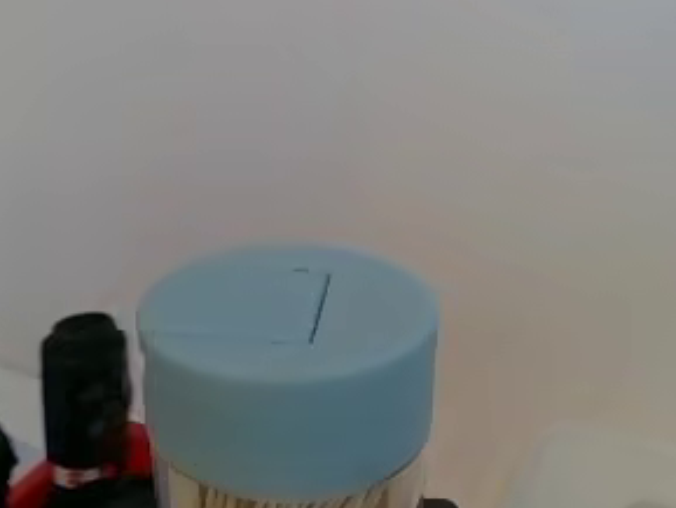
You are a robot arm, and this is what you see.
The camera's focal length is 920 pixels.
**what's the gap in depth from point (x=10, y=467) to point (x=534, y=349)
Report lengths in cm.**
Point (x=534, y=349) is farther by 17.3 centimetres.

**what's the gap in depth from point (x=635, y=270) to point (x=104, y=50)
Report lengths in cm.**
Point (x=104, y=50) is farther by 7.2 centimetres.

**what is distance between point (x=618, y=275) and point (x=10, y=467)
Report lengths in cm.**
Estimated: 30.5 centimetres.

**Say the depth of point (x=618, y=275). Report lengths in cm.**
47.4 centimetres.

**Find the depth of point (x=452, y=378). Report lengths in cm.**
53.2 centimetres from the camera.

